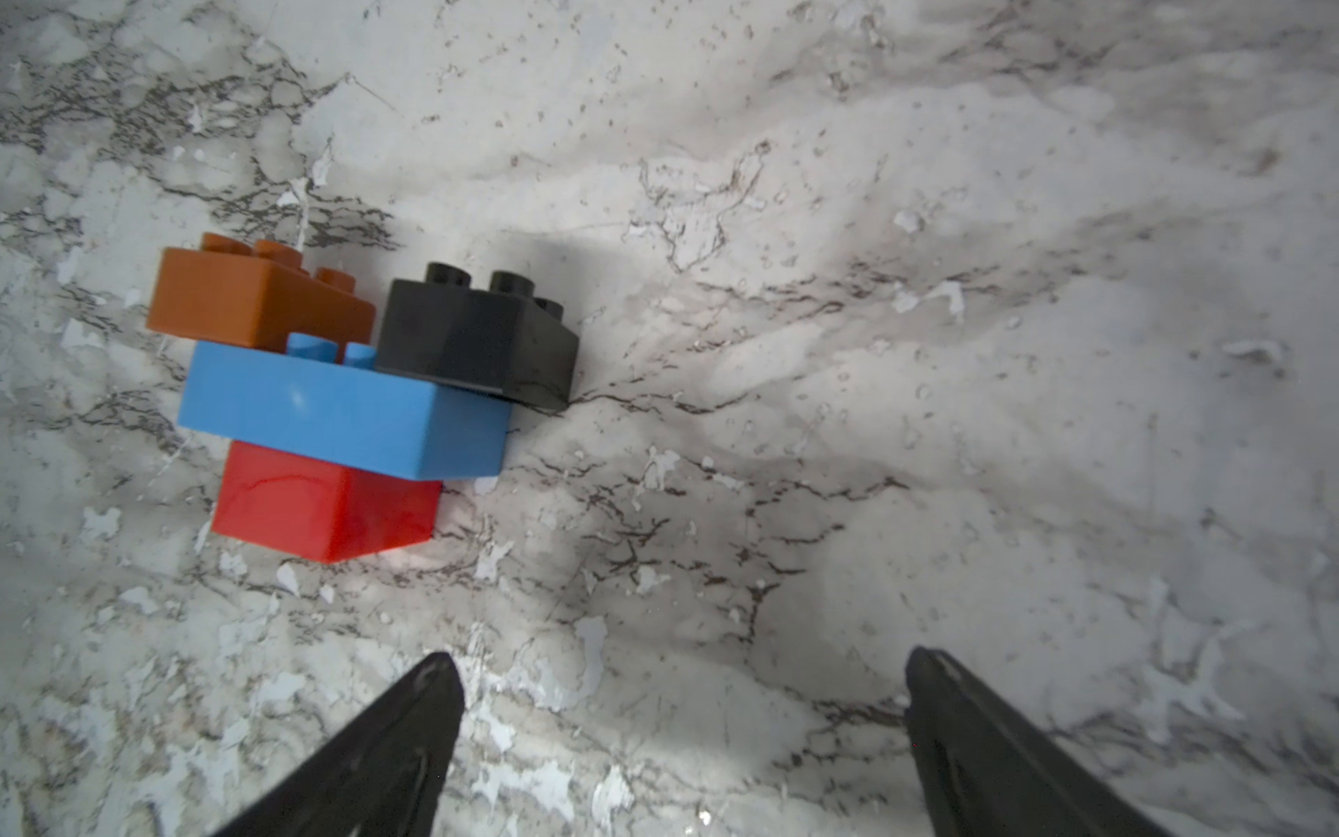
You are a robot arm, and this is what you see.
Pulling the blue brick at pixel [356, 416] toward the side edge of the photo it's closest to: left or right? left
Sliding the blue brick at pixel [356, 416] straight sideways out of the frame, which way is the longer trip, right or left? right
